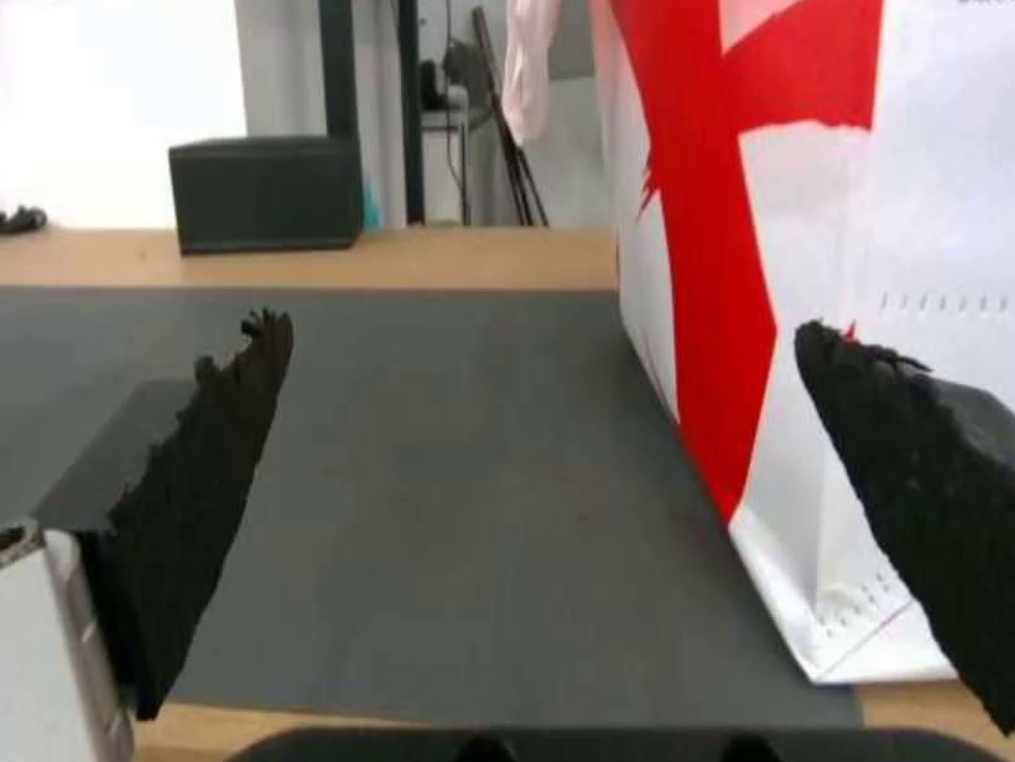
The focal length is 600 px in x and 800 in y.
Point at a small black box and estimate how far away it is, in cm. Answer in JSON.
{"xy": [269, 193], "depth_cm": 70.7}
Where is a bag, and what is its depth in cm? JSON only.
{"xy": [843, 72], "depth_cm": 17.4}
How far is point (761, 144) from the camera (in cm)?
20.0
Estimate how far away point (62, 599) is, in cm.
6.8
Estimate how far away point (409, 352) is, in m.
0.457
